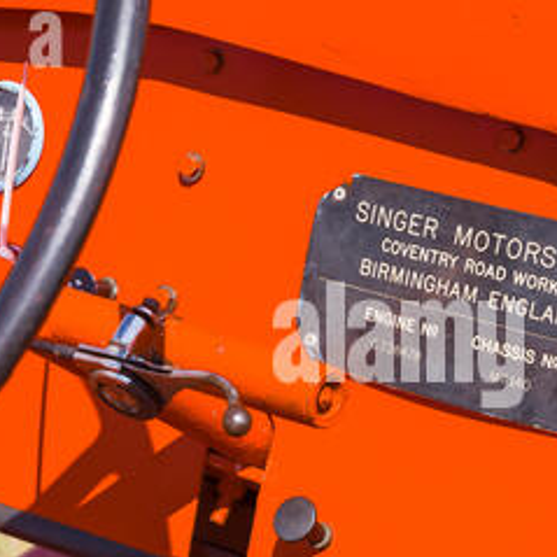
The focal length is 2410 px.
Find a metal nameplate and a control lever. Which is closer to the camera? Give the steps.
Metal nameplate: at (476, 306), depth ≈ 86.0 cm
Control lever: at (145, 369), depth ≈ 77.4 cm
Compare the depths: 77.4 < 86.0
Answer: control lever
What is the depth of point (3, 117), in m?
0.954
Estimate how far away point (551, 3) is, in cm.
82.4
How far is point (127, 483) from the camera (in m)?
0.949
